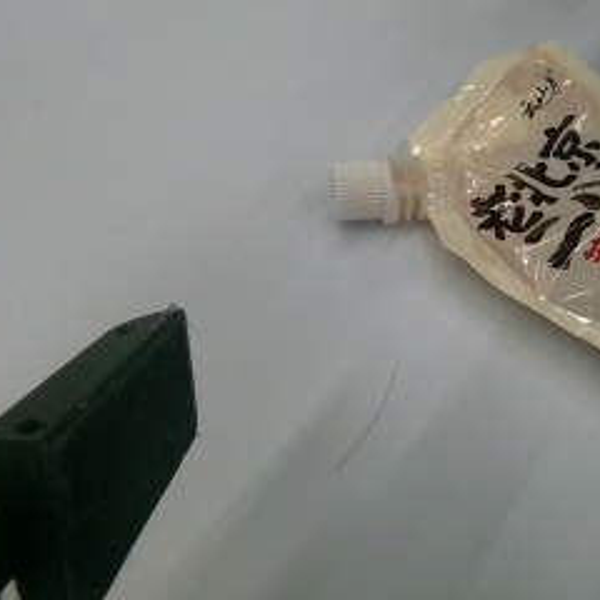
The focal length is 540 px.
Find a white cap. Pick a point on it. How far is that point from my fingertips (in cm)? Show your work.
Where the fingertips would meet: at (423, 336), depth ≈ 11.4 cm
White cap: at (363, 186), depth ≈ 16.3 cm
Forward = object depth − fingertip depth = 16.3 − 11.4 = 4.9 cm
Right of the fingertips ≈ -1.4 cm
Down from the fingertips ≈ -4.2 cm
Distance = √(forward² + right² + down²) = √(4.9² + (-1.4)² + (-4.2)²) = 6.6 cm
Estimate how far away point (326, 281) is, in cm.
15.9
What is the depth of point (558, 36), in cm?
21.7
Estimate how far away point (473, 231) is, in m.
0.159
